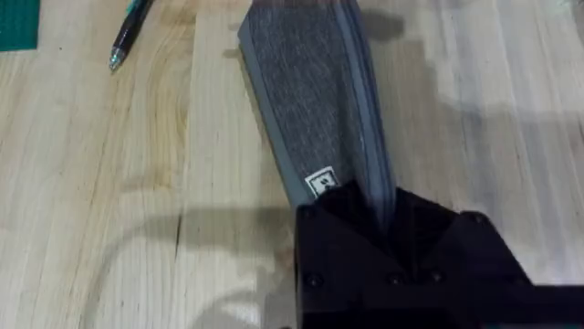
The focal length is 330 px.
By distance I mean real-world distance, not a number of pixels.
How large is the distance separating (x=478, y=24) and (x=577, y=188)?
16.7 cm

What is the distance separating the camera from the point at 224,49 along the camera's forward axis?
0.288 metres

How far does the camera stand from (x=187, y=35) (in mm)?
289

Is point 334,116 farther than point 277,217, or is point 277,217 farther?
point 277,217

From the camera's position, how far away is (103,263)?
236 millimetres

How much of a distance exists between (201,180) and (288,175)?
7.7 centimetres

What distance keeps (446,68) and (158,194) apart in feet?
0.871

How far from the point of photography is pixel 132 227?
0.800 feet

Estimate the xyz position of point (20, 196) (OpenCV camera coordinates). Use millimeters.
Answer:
(-199, 21, 246)

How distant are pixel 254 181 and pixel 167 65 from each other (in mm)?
125

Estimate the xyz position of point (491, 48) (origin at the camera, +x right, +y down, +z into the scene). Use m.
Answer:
(0.185, -0.109, 0.304)

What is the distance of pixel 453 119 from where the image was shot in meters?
0.282

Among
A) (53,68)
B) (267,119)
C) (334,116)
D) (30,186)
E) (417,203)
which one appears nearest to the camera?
(417,203)

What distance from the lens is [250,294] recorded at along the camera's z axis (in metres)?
0.236

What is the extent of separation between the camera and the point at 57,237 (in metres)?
0.239

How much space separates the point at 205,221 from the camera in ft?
0.813

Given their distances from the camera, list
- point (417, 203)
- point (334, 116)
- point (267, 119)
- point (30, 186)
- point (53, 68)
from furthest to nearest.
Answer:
point (53, 68), point (30, 186), point (267, 119), point (334, 116), point (417, 203)

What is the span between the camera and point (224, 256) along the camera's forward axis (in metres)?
0.242

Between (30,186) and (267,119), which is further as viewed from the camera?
(30,186)

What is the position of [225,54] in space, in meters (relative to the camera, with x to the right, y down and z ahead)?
(-0.055, -0.098, 0.286)

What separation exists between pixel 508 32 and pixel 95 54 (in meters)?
0.370

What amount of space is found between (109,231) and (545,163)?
1.147 feet

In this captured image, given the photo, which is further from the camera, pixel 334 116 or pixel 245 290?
pixel 245 290
